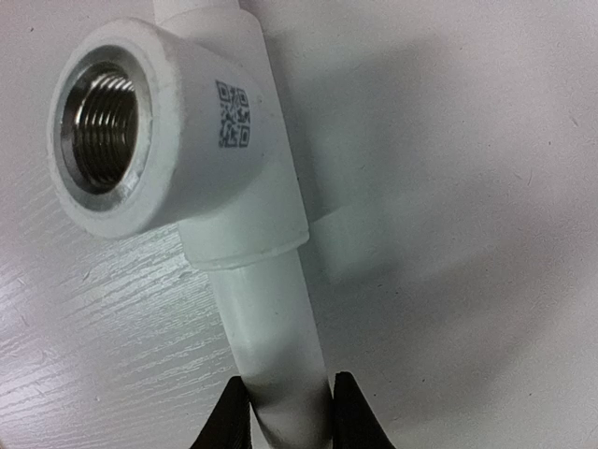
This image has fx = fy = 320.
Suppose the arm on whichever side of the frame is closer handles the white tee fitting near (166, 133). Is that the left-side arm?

Yes.

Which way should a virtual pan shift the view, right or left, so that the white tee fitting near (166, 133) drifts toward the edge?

Right.

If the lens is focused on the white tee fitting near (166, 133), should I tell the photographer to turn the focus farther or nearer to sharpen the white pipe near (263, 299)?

Farther.

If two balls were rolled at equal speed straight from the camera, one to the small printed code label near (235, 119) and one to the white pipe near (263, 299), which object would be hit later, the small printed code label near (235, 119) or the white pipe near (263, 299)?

The white pipe.

